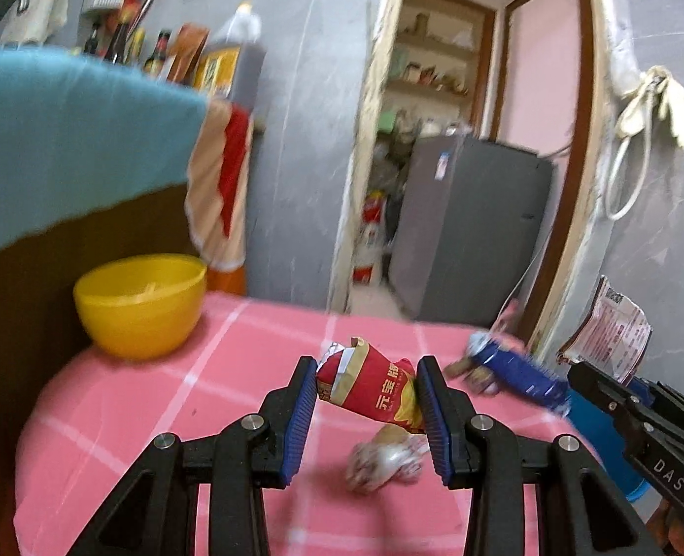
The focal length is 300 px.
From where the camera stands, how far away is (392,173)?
1568 mm

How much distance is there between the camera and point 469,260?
1.13 metres

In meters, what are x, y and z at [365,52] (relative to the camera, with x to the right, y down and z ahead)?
(0.042, -0.507, 0.540)

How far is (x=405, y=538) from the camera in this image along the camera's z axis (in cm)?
12.3

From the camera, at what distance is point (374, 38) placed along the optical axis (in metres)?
0.53

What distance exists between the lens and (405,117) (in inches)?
66.13

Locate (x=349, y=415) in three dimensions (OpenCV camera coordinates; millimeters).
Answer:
(5, 110, 225)

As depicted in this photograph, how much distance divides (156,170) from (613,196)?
43.84 inches

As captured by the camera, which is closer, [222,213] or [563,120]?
[222,213]

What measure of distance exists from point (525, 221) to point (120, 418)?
1.34m

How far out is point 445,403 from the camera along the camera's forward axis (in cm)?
8.1

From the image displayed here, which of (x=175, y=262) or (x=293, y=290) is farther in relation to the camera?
(x=293, y=290)

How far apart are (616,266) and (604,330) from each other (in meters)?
0.88

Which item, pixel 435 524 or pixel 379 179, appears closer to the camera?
pixel 435 524

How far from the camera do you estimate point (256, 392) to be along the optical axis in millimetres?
228

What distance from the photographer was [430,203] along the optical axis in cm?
117.0

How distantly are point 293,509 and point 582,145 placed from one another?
3.614ft

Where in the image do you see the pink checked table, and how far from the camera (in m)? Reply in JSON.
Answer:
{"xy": [165, 399], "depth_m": 0.190}

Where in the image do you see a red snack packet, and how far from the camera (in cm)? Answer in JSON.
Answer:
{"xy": [370, 387], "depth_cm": 9.7}
